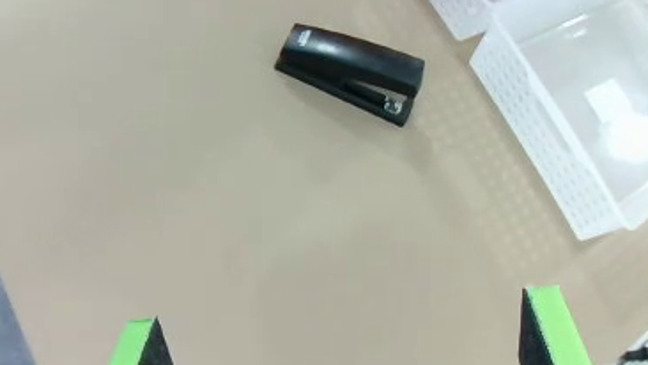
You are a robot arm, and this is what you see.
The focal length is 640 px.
Measured end to end, the black stapler is approximately eleven centimetres.
